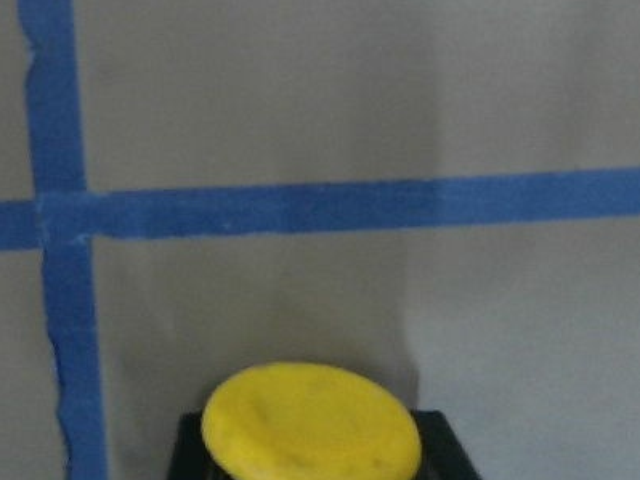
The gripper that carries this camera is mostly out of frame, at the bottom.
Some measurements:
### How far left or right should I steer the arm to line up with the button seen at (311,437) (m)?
Should be 0.002m to the left.

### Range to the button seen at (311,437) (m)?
0.132m.

